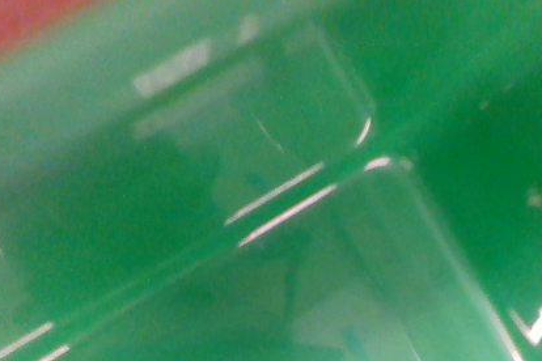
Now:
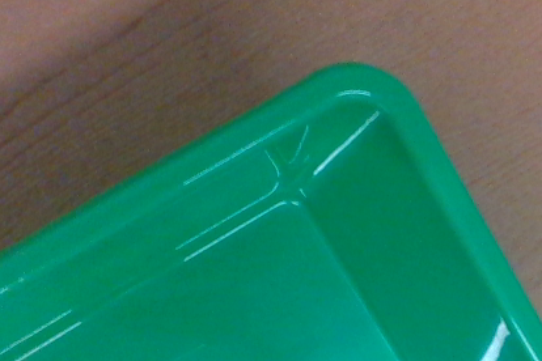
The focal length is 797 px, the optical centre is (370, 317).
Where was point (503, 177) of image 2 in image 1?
out of view
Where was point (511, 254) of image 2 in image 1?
out of view
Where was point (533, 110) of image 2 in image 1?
out of view
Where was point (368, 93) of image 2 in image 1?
out of view
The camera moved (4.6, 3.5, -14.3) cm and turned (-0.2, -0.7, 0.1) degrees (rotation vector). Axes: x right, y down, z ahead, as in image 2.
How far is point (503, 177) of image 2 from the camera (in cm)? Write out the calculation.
In image 1: out of view, so can't triangulate
Depth by eye ≈ 28.5 cm
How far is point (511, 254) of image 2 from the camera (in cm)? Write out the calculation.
In image 1: out of view, so can't triangulate
Depth by eye ≈ 29.0 cm
